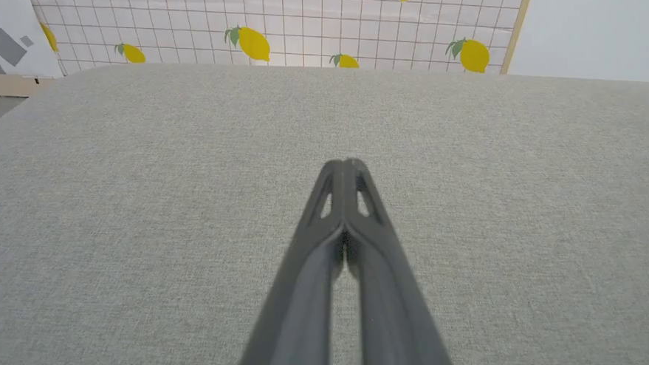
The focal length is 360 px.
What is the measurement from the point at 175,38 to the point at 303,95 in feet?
2.444

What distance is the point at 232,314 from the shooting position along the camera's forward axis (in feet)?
0.672

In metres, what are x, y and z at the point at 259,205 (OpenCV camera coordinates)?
(-0.046, 0.016, 0.258)

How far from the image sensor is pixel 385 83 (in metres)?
0.421

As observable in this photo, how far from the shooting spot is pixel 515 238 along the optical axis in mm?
237

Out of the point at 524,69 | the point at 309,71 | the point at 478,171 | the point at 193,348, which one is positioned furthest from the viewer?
the point at 524,69

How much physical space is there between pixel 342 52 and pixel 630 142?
741 millimetres

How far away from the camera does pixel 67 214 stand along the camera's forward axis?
25.6 centimetres

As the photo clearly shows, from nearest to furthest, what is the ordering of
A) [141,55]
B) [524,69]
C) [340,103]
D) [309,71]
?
1. [340,103]
2. [309,71]
3. [141,55]
4. [524,69]

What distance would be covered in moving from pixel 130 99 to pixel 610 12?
129.8cm

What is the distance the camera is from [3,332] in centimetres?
19.6

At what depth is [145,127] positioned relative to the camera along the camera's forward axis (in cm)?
33.5

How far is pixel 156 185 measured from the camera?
27.5 centimetres

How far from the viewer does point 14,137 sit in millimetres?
334

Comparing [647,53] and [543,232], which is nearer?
[543,232]

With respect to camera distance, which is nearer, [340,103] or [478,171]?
[478,171]

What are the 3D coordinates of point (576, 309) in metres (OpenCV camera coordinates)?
(0.143, 0.072, 0.205)

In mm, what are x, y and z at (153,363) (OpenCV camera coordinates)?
(-86, 91, 188)

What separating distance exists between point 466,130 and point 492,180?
72 mm

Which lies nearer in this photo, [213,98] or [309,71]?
[213,98]

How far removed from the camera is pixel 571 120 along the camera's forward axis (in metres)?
0.350

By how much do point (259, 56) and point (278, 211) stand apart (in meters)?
0.815

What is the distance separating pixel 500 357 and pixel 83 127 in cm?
38.2
